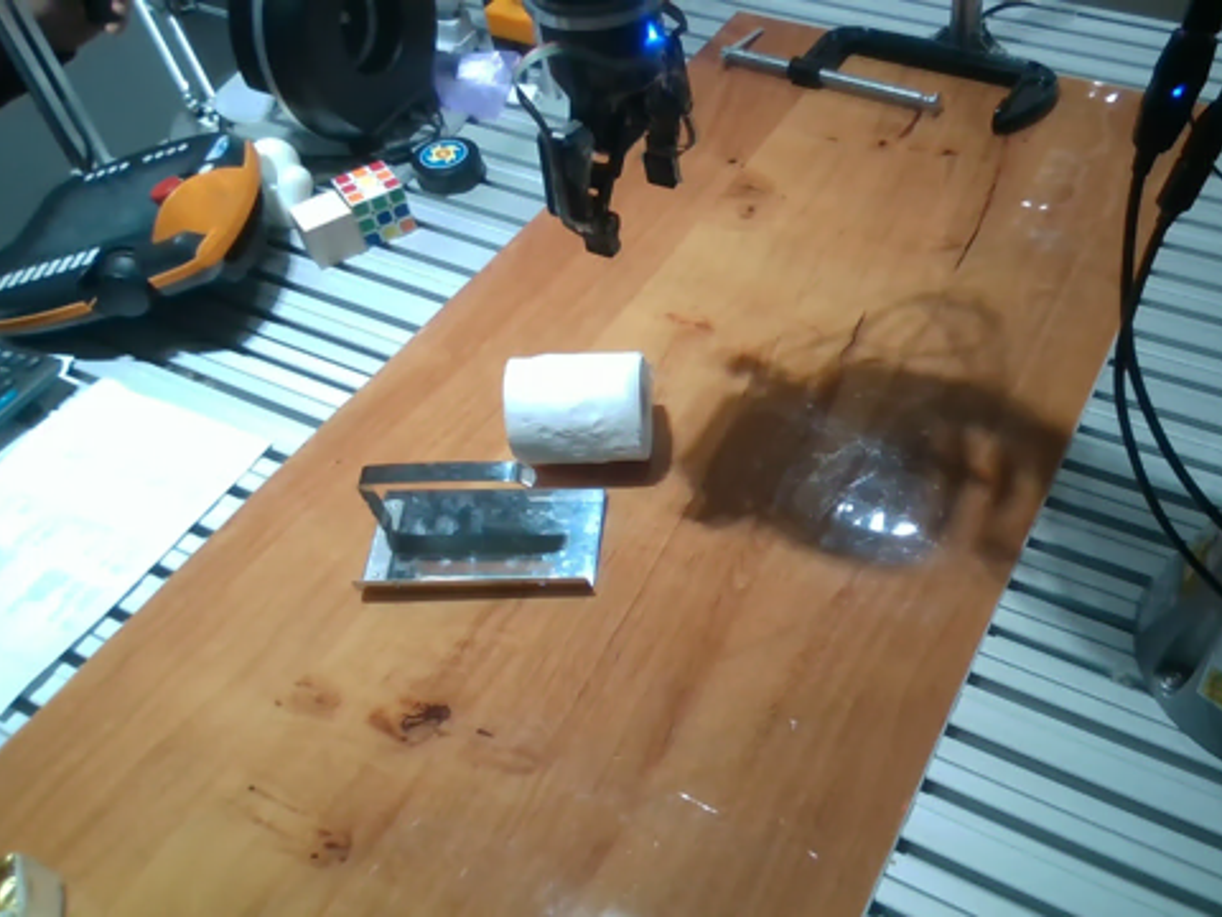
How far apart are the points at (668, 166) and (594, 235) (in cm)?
9.6
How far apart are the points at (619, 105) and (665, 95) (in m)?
0.091
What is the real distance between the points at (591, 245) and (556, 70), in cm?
12.1
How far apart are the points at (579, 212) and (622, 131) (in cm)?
6.0
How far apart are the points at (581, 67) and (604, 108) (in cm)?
3.4
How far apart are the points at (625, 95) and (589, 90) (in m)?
0.022
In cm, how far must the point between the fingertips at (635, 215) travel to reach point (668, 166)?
4.4
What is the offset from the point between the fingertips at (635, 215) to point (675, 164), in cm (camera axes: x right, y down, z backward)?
2.9, -3.8, -0.6
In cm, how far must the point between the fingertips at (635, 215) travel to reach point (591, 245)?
5.3
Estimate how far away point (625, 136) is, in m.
0.755
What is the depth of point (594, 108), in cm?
73.2
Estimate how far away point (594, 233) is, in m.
0.786
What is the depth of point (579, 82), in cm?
71.9
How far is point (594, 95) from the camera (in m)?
0.723
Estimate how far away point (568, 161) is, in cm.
72.6
